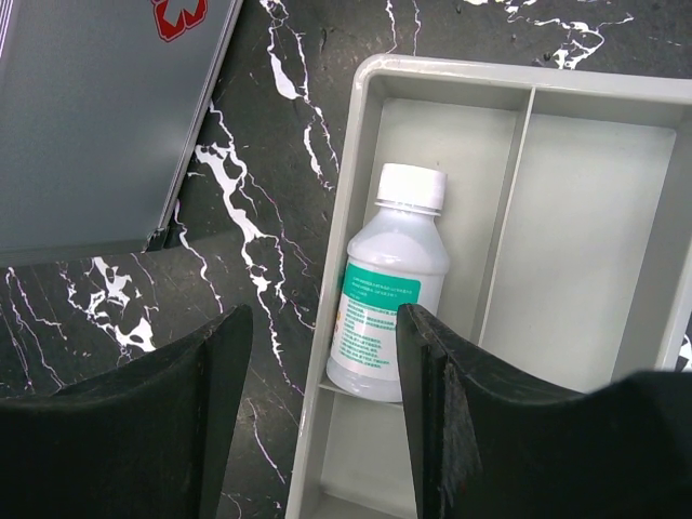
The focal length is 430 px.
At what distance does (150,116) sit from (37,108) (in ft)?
0.184

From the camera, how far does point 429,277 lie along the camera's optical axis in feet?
0.575

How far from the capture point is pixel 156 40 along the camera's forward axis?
0.590 ft

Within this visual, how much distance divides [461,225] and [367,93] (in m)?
0.076

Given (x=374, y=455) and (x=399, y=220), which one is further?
(x=374, y=455)

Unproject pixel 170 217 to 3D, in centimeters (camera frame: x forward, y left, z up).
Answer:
(24.5, 10.2, 2.6)

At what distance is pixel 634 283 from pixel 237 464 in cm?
23.4

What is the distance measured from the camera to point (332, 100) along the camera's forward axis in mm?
216

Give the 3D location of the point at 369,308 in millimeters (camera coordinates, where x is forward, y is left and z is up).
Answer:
(176, -9, -19)

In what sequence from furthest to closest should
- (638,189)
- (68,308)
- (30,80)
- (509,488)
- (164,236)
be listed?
(68,308) > (164,236) > (638,189) > (30,80) > (509,488)

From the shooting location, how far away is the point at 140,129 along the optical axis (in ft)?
0.638

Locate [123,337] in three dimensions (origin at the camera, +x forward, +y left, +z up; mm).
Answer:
(264, 140, -47)

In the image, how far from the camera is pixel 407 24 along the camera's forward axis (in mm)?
203

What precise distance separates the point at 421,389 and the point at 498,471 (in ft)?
0.152

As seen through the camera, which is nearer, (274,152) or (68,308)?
(274,152)

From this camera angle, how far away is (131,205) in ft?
0.691

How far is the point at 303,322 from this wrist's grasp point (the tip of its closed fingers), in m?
0.087

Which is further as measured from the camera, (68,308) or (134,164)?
(68,308)

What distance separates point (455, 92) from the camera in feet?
0.600

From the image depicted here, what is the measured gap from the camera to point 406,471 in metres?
0.226

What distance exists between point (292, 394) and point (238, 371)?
0.122 m

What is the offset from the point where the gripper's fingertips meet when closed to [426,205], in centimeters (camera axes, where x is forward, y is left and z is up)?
(2.7, -4.1, 4.1)

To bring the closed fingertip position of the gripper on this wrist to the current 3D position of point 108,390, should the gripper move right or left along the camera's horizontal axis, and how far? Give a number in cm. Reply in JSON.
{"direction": "left", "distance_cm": 3.3}

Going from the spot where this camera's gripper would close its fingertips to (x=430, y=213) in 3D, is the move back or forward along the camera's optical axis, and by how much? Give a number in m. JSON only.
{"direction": "forward", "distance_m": 0.029}

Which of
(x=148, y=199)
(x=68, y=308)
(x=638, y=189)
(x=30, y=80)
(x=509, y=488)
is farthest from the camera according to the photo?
(x=68, y=308)

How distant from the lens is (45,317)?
0.913 feet
